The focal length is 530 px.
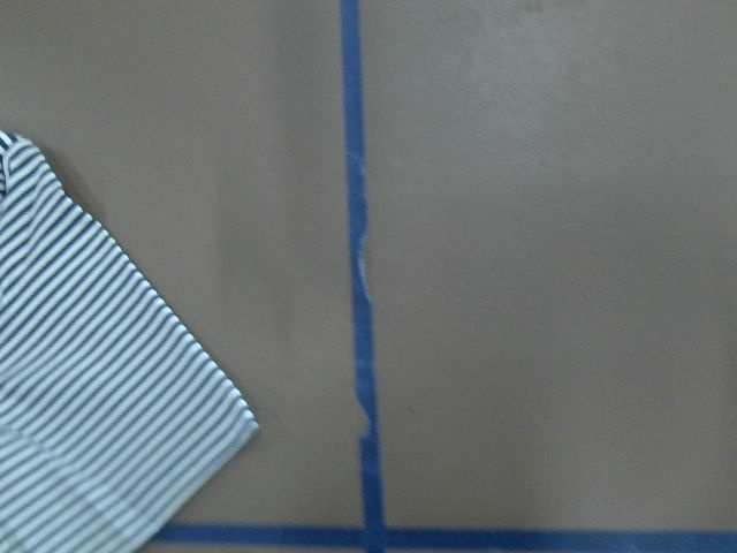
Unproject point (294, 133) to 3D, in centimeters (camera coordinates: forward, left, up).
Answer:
(26.4, 3.8, 7.0)

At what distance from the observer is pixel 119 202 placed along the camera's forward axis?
27.6 centimetres

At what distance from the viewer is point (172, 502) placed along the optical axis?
25.3 centimetres

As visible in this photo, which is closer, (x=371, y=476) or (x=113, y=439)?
(x=371, y=476)

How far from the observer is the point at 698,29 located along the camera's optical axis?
23.9cm

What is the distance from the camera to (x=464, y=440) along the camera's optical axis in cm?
23.6

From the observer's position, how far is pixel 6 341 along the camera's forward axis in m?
0.270

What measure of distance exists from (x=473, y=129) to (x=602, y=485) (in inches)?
6.57

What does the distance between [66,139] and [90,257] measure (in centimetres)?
6.8

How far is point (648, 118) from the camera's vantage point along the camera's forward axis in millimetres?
238

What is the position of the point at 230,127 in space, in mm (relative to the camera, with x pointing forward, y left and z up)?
(270, 70, 75)

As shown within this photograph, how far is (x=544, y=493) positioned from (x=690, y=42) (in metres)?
0.211

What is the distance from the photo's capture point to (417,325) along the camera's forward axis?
0.244m

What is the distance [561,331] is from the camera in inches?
9.23

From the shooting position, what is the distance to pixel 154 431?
25.8 centimetres

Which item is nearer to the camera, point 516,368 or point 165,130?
point 516,368

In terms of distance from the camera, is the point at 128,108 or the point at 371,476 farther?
the point at 128,108

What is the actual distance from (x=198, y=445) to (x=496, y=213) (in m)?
0.178

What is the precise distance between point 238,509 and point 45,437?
0.106 metres

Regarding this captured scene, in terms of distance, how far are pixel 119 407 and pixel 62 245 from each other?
0.286ft

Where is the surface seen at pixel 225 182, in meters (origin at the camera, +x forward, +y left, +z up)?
(0.267, 0.073, 0.046)
